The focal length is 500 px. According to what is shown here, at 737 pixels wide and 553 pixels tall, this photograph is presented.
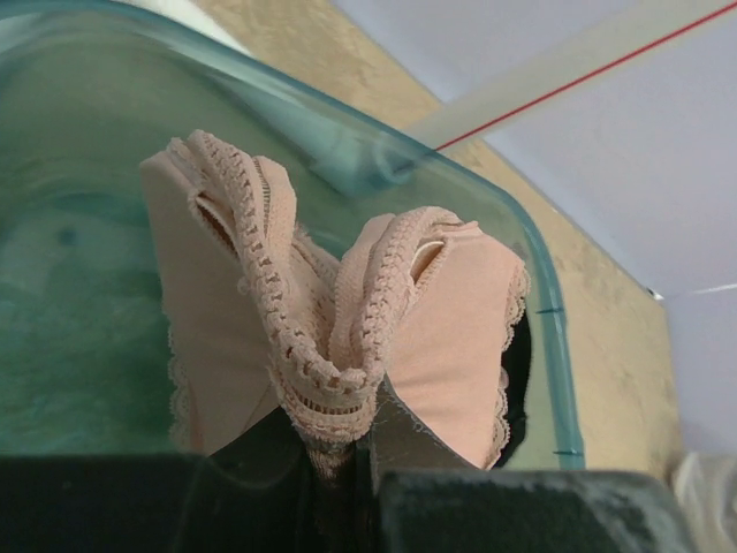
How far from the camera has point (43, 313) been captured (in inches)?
7.98

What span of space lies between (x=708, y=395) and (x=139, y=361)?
2.894 feet

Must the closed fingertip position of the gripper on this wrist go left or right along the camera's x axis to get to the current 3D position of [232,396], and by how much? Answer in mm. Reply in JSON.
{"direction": "left", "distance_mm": 31}

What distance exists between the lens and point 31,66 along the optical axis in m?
0.218

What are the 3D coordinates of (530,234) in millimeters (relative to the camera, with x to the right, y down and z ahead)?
(114, -30, 347)

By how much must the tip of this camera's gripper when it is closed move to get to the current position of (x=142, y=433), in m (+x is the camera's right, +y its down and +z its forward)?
(-0.095, 0.043, 0.071)

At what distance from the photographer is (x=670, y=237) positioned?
0.702m

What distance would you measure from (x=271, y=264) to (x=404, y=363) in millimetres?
69

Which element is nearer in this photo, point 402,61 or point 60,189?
point 60,189

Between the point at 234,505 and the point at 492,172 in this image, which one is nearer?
the point at 234,505

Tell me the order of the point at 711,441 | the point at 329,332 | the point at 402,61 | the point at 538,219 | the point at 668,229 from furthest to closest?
the point at 711,441
the point at 668,229
the point at 538,219
the point at 402,61
the point at 329,332

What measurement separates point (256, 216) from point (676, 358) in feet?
3.071

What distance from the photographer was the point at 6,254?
198 mm

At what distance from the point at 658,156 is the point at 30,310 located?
60.0cm

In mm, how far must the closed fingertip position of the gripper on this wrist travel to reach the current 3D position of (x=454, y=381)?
44

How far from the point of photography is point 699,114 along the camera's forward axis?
0.488 meters

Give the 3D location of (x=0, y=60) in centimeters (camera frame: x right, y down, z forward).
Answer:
(-14.9, -8.8, 20.2)

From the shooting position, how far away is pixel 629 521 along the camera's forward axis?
32 mm

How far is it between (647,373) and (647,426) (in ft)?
0.274

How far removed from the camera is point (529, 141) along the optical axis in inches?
21.61

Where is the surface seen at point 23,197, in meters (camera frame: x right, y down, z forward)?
(-0.143, -0.033, 0.206)

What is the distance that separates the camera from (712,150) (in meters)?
0.532

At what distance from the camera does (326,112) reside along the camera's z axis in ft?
0.757

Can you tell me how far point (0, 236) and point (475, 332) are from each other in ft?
0.621

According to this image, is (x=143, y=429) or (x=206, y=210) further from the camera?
(x=143, y=429)

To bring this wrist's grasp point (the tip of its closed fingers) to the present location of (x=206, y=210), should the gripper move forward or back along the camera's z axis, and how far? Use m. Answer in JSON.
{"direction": "back", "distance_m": 0.027}

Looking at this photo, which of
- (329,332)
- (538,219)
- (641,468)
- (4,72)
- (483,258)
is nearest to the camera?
(329,332)
